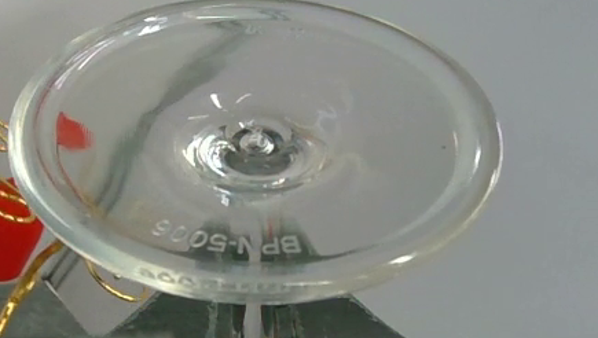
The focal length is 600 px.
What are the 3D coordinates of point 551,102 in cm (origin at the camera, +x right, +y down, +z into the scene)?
(32.4, -8.6, 77.5)

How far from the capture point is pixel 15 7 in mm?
650

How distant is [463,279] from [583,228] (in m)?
0.157

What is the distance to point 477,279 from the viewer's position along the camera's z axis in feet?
2.559

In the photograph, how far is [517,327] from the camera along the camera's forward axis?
756 millimetres

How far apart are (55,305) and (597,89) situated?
854 mm

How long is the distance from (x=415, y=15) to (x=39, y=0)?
0.504 metres

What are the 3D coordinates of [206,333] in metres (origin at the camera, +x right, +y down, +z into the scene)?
(-0.012, 0.022, 0.078)

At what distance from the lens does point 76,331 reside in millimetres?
927

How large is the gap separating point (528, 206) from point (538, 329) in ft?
0.495

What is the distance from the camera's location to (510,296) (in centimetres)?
76.3

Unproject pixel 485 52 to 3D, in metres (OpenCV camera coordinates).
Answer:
(0.252, -0.158, 0.813)

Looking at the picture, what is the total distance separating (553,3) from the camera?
0.789 metres

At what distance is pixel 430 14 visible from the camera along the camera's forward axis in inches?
33.35

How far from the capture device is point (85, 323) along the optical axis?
39.04 inches

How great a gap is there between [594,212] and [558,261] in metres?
0.074

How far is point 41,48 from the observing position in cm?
71.3
